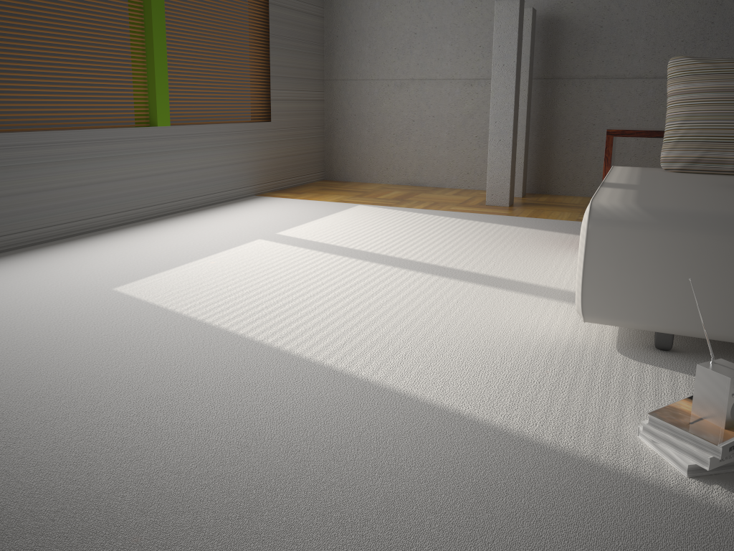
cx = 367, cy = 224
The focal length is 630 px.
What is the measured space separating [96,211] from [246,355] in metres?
2.48

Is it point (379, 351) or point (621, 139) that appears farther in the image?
point (621, 139)

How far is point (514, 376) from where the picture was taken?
2018 mm

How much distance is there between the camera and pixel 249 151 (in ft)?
18.7

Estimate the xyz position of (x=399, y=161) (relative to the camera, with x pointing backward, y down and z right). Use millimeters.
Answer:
(-6685, -671, 344)

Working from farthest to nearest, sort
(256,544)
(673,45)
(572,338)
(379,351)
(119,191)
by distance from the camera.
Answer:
(673,45) > (119,191) > (572,338) > (379,351) > (256,544)

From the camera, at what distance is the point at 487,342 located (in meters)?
2.30

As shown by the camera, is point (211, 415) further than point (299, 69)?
No

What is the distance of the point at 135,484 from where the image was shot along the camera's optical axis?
4.68ft

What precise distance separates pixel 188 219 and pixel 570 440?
3.55 m

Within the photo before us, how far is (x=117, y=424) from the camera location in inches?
66.6

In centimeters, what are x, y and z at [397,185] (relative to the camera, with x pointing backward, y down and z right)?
(-667, -41, 32)

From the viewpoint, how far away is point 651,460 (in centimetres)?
154

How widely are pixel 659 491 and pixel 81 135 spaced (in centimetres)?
374

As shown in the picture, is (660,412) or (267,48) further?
(267,48)

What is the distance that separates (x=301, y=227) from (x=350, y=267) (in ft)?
3.67

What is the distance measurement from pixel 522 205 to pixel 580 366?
345cm

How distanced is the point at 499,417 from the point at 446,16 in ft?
17.0

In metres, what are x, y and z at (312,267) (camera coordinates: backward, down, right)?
(-3.33, 0.22, -0.28)

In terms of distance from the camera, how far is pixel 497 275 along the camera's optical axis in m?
3.21

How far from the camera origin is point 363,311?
2625 mm

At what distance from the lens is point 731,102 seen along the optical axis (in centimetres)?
313

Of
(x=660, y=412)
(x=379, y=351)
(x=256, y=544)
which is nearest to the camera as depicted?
(x=256, y=544)
